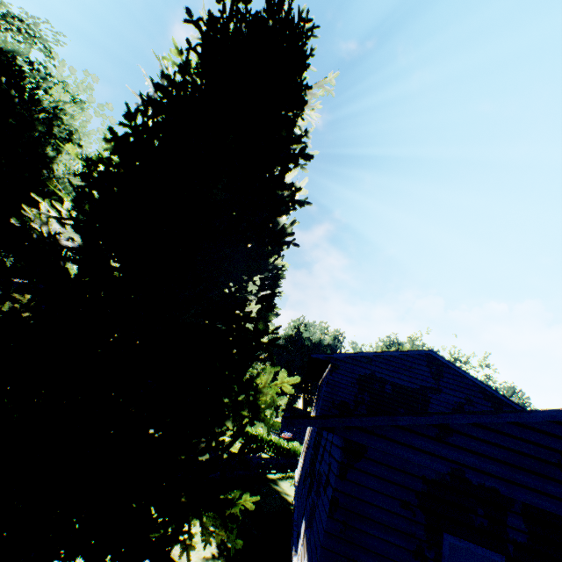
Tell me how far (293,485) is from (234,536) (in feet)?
67.0

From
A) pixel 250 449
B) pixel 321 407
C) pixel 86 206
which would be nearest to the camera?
pixel 250 449

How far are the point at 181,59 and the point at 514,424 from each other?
1190 centimetres

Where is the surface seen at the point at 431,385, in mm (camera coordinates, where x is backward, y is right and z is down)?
(-15500, 8307, 5788)

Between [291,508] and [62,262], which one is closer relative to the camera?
[62,262]

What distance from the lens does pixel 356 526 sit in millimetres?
5301

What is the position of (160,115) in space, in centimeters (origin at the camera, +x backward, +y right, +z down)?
(-715, -307, -421)

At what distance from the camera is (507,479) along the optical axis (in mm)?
5492

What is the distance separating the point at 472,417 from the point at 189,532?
5.71 m

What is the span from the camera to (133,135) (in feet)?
16.6

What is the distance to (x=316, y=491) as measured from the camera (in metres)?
8.02

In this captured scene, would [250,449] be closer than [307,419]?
Yes

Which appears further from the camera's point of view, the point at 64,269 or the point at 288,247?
the point at 288,247

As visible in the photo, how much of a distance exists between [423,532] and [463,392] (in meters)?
12.5

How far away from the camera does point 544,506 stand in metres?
5.29

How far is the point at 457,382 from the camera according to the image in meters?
15.5

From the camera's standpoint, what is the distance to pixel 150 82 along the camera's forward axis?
675 cm

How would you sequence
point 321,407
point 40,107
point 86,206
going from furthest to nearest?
1. point 40,107
2. point 321,407
3. point 86,206

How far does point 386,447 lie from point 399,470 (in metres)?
0.44

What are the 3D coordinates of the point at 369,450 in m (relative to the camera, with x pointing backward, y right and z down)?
(-5.83, 1.83, 3.51)

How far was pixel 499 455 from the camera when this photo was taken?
568 cm

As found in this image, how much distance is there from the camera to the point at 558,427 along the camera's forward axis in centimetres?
584

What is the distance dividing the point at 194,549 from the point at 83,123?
124ft
